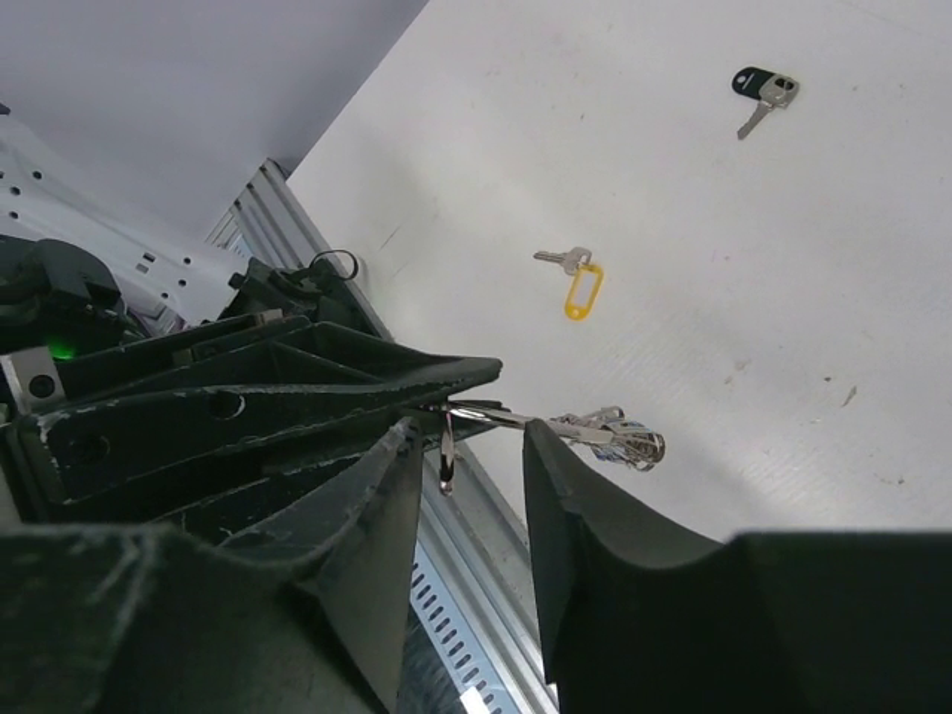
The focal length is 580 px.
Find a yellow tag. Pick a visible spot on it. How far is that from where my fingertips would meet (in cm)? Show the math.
Where the fingertips would meet: at (472, 429), depth ≈ 14.9 cm
Yellow tag: at (589, 275), depth ≈ 48.0 cm
Ahead = object depth - fingertip depth = 48.0 - 14.9 = 33.1 cm
Right of the fingertips ≈ 9.4 cm
Down from the fingertips ≈ -8.8 cm
Distance = sqrt(ahead^2 + right^2 + down^2) = sqrt(33.1^2 + 9.4^2 + (-8.8)^2) = 35.5 cm
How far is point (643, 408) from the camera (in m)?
0.43
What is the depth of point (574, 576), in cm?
7.0
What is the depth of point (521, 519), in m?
0.46
